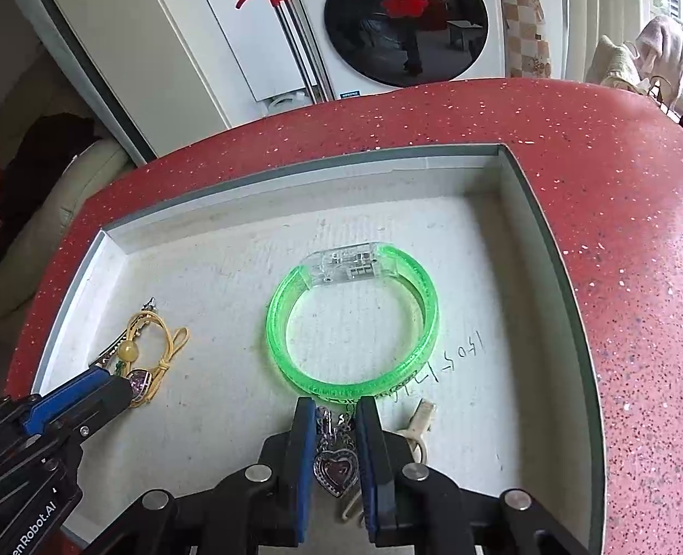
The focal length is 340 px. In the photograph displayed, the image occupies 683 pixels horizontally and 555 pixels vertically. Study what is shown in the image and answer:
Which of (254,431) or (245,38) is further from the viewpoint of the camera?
(245,38)

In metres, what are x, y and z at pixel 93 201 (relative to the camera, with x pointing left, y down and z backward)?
(0.337, -0.117, -0.367)

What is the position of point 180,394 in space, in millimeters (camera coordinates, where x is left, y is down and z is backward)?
(83, 58, -152)

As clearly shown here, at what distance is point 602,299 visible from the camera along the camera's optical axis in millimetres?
130

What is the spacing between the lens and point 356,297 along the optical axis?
16.0 cm

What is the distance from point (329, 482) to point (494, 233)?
14.2 cm

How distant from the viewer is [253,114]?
103.8 cm

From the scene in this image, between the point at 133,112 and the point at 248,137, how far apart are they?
74.0 cm

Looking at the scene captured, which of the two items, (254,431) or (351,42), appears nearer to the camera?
(254,431)

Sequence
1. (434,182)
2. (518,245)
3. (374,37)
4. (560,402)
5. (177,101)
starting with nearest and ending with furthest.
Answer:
(560,402) < (518,245) < (434,182) < (177,101) < (374,37)

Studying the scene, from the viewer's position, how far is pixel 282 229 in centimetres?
20.3

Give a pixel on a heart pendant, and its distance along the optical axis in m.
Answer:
(336, 469), 0.110 m

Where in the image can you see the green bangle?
(352,333)

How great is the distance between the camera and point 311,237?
19.2 centimetres

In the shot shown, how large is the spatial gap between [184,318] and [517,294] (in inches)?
6.99

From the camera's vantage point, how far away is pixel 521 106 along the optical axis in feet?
0.797

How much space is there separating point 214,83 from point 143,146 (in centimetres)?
29.9

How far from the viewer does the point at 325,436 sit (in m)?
0.117

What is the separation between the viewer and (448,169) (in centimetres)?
17.4
